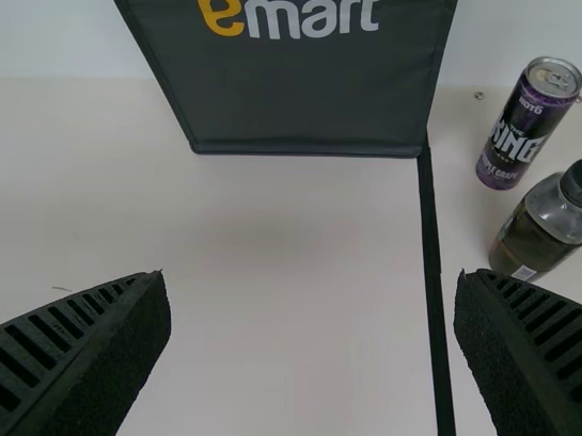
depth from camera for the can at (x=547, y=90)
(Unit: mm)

Somewhere near 390 mm.

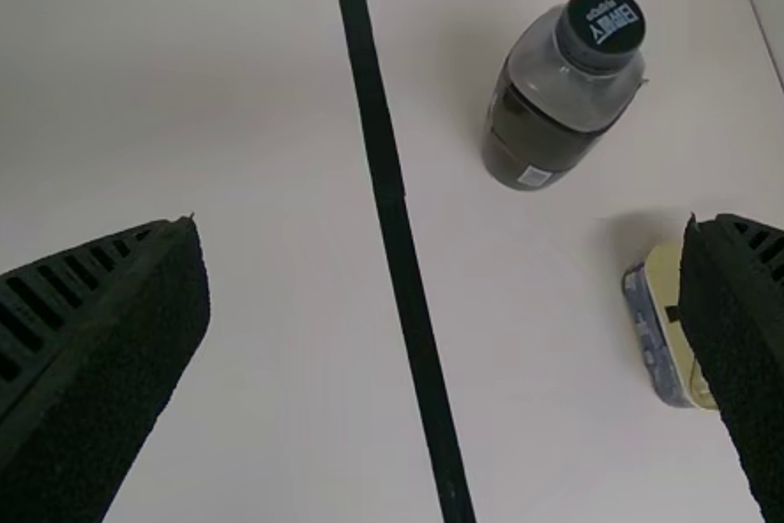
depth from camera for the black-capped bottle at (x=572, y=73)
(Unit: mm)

Somewhere near 337 mm.

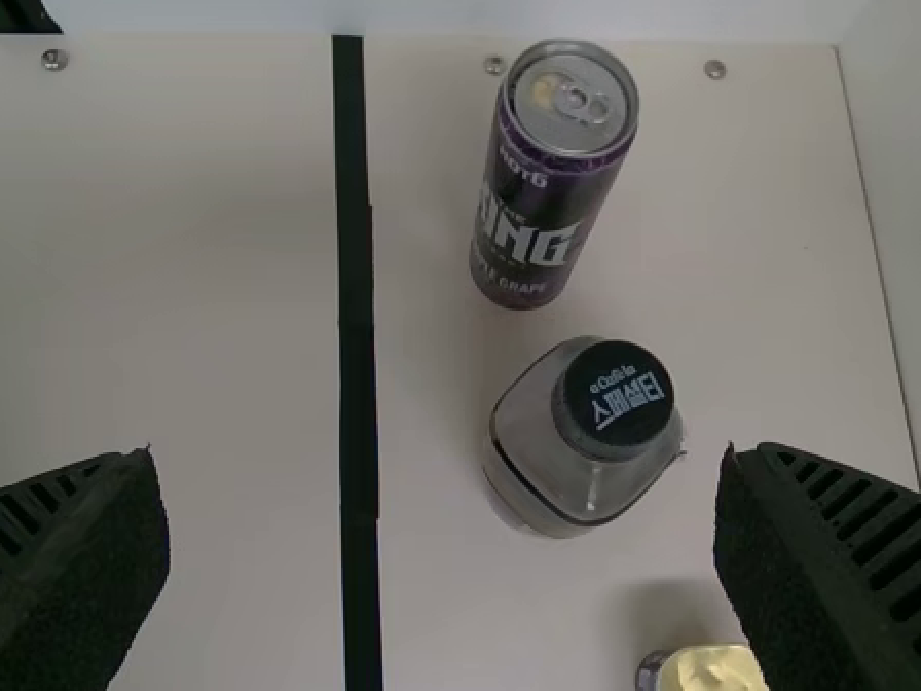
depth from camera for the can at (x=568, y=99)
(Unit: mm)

Somewhere near 315 mm.

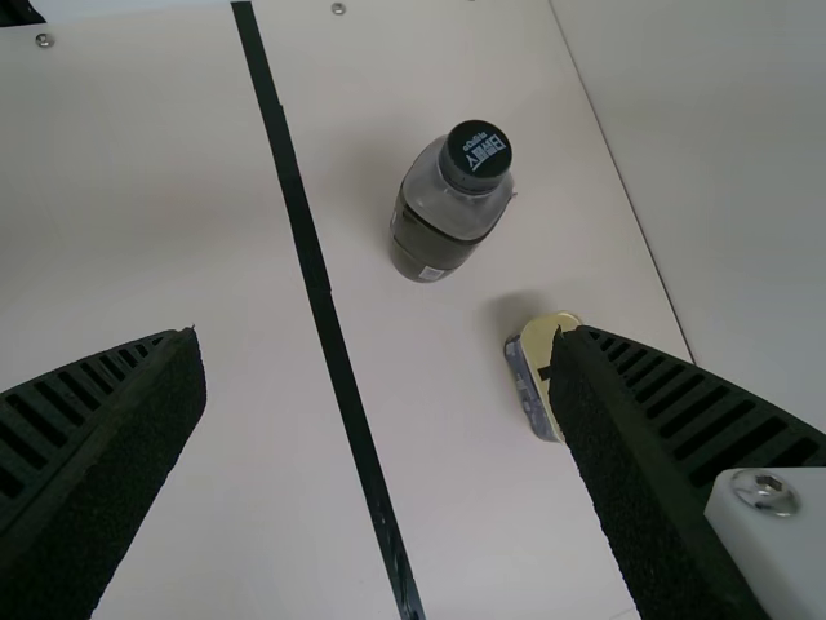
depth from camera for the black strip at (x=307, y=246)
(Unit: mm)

Somewhere near 426 mm.

